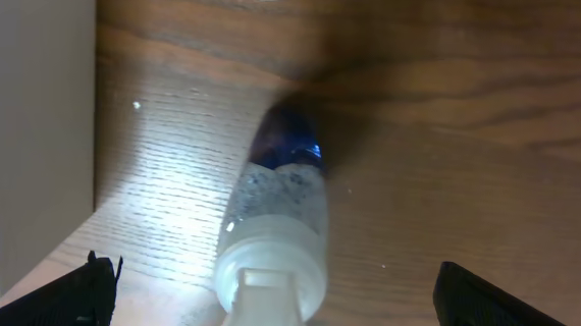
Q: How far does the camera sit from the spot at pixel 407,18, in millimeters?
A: Estimated at 203 millimeters.
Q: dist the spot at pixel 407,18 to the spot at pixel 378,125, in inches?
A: Straight line: 2.7 inches.
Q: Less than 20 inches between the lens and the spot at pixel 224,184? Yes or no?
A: yes
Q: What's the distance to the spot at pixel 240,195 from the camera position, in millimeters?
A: Looks like 139 millimeters.
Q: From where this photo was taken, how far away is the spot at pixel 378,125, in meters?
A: 0.227 meters.
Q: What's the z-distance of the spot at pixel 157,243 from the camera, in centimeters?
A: Maybe 25.9 centimeters.
